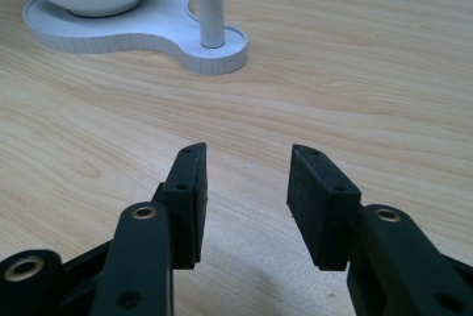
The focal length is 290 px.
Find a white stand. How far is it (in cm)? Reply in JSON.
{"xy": [157, 28], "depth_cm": 25.2}
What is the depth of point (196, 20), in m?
0.262
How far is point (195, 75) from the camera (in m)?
0.228
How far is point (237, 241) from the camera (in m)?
0.136
